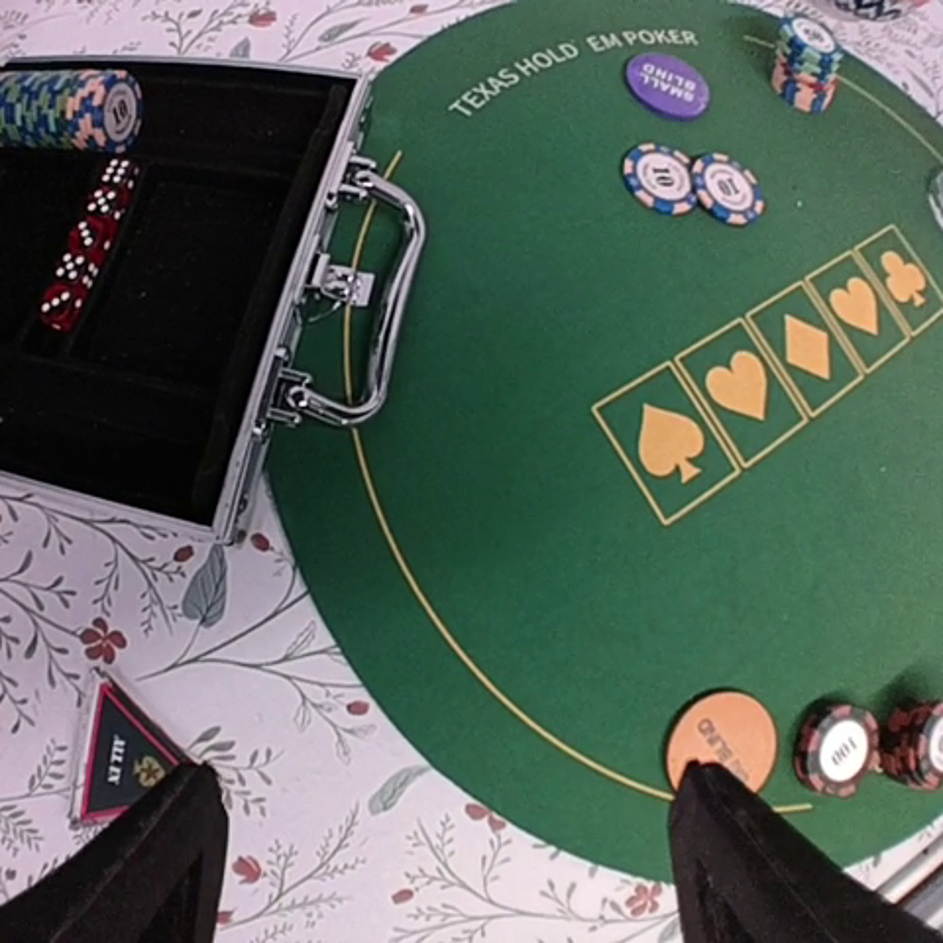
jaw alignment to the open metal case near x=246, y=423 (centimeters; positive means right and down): -7, +0
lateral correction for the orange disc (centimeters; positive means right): +11
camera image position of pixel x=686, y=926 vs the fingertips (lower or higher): lower
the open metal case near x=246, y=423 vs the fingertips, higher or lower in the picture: higher
